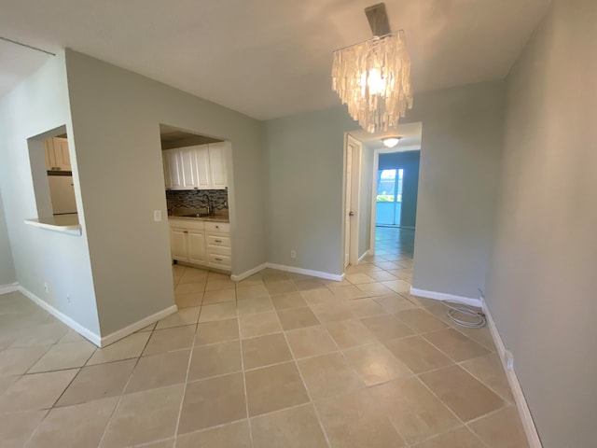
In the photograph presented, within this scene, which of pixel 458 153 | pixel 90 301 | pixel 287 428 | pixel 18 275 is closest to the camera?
pixel 287 428

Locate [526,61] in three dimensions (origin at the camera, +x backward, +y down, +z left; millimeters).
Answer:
(-1803, -1202, -1685)

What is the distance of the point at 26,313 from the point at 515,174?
4.96 m

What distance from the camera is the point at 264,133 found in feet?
12.6

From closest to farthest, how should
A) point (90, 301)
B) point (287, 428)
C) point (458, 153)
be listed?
point (287, 428)
point (90, 301)
point (458, 153)

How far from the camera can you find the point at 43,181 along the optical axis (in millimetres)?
2615

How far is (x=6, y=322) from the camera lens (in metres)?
2.51

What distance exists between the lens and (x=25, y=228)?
278 centimetres

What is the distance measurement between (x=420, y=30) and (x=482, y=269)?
2411mm

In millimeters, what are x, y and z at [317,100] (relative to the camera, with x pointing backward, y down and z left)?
(-2959, -1499, -232)

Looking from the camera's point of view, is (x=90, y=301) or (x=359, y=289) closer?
(x=90, y=301)

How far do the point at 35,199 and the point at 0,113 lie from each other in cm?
114

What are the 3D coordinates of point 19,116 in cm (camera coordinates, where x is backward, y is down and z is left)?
(-245, -108, 281)

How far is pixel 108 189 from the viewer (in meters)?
2.09

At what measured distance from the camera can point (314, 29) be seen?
5.29 ft

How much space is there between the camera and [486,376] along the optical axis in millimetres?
1773

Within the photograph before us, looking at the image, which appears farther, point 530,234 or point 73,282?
point 73,282

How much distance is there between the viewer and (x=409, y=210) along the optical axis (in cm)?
798

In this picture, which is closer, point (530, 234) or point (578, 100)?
point (578, 100)

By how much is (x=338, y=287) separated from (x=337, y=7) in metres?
2.92

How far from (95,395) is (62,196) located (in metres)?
2.95

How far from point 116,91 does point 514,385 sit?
375 centimetres

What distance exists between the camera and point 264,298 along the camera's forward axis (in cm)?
308
